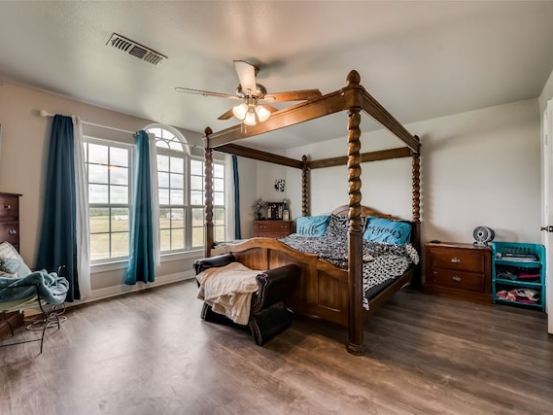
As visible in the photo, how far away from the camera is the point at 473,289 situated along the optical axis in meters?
3.06

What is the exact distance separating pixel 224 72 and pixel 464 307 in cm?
372

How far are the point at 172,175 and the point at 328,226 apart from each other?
2.80 meters

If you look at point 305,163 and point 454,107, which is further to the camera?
point 305,163

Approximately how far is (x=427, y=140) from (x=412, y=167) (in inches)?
18.4

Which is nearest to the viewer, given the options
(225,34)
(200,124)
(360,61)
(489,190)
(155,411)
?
(155,411)

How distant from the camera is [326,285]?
235cm

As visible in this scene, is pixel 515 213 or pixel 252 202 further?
pixel 252 202

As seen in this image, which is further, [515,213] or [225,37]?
[515,213]

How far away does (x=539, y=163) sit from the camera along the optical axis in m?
3.01

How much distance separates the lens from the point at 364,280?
2364 millimetres

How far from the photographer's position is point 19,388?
67.7 inches

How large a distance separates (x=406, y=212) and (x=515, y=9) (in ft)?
9.09

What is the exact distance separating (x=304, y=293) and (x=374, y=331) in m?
0.74

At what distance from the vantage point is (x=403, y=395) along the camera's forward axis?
1561 millimetres

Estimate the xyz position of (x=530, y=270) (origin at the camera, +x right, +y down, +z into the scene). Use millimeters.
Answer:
(3069, 762, 2945)

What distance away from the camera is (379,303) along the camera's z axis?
7.94 ft

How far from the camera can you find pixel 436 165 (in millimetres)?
3715

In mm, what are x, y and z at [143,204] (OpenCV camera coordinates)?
(-1931, -44, 3730)

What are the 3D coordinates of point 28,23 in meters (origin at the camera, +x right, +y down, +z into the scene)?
(-1.82, -1.35, 1.91)

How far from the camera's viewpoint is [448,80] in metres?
2.62

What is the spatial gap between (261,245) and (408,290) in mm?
2326

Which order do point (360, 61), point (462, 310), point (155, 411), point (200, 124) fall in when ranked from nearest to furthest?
point (155, 411) → point (360, 61) → point (462, 310) → point (200, 124)
